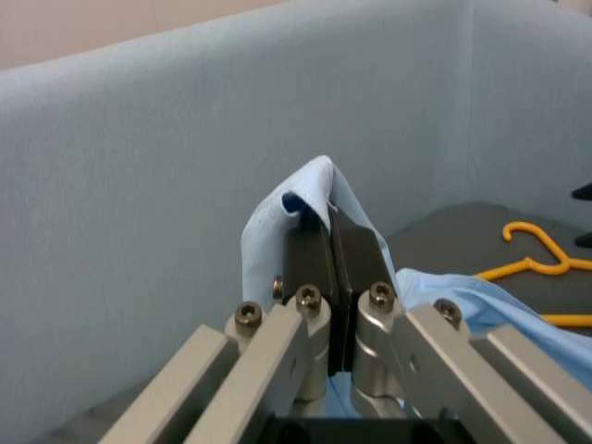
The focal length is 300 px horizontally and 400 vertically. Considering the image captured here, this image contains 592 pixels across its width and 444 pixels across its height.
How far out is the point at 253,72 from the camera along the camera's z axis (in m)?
0.450

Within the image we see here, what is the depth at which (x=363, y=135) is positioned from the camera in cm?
55.9

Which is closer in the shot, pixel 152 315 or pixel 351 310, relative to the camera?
pixel 351 310

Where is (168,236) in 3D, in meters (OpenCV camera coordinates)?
(-0.193, 0.014, 0.462)

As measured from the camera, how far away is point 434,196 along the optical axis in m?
0.680

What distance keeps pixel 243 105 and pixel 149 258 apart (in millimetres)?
228

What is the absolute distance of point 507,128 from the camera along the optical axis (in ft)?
1.926

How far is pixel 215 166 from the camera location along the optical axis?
0.464m

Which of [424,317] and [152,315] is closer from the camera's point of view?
[424,317]

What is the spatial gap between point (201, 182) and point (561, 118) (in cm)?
61.1

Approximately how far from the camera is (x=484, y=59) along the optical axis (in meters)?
0.589

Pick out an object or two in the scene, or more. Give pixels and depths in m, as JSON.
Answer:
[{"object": "blue cloth", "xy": [310, 199], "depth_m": 0.129}]

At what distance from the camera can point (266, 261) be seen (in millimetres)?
140

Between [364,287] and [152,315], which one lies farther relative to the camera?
[152,315]

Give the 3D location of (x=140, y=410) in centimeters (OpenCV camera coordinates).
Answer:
(-3.2, 2.9, 6.2)

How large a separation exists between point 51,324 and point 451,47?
0.777 m

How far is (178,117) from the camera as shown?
1.389ft

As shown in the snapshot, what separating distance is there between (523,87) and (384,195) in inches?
11.24
